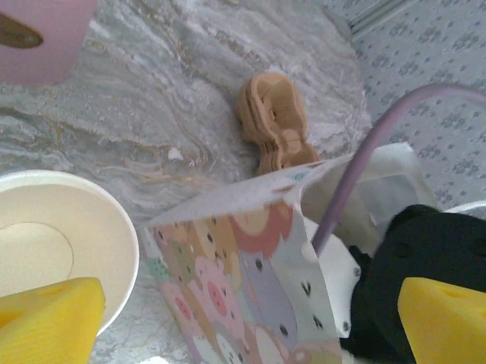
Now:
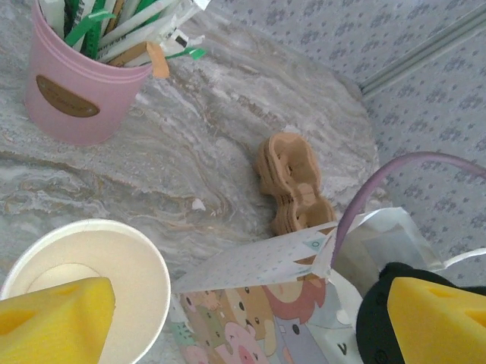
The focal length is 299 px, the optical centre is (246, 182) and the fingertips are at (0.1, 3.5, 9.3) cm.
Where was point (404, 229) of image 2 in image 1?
[403, 169]
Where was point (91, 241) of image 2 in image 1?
[39, 197]
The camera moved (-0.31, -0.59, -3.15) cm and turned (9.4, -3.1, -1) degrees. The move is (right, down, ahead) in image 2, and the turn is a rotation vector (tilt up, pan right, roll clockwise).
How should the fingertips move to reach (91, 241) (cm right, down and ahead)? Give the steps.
Match in image 1: (39, 197)
Lens distortion: small
Corrected for the turn = (39, 197) rotated by (-9.4, 3.1, 1) degrees = (58, 242)
Parallax in x = 58 - 91 = -33 px
Pixels from centre = 58 - 246 = -188 px
Depth = (focal length * move right - pixels from centre * move ahead) / parallax = (299 * (-0.31) - (-188) * (-3.15)) / (-33) = (-92.69 - 592.2) / (-33) = -684.89 / (-33) = 20.8 cm
Right of the camera ≈ -10.9 cm
Down from the camera ≈ 4.2 cm
Offset = (right, down, depth) - fingertips = (-10.9, 4.2, 20.8) - (0.1, 3.5, 9.3) = (-11.0, 0.7, 11.5) cm
If I closed now, would that point be between the fingertips? no
